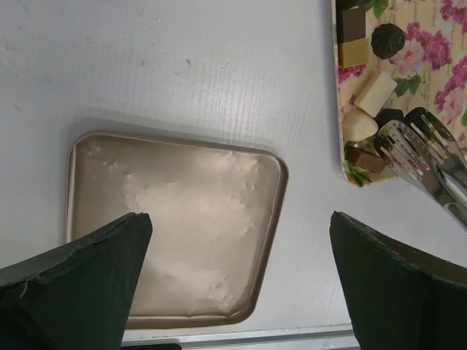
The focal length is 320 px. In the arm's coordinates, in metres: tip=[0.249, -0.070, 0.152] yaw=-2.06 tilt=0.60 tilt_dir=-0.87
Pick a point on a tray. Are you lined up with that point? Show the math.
Tray: pixel (454, 68)
Where the gripper would land if lowered straight down: (200, 151)
Error right in the image ≈ 0.258 m
Error up in the image ≈ 0.071 m
Image right, in the arm's axes = (cos(yaw), sin(yaw)) = (cos(-2.06), sin(-2.06)) = (-0.470, -0.883)
Image up, in the arm's axes = (-sin(yaw), cos(yaw)) = (0.883, -0.470)
Move = error right × image right + error up × image up = 0.258 × (-0.470, -0.883) + 0.071 × (0.883, -0.470) = (-0.059, -0.261) m
Target = tip + move = (0.249, -0.070) + (-0.059, -0.261) = (0.190, -0.331) m
Length of the move = √((-0.059)² + (-0.261)²) = 0.268 m
Lined up (within 0.02 m)? 0.268 ≥ 0.02, so no
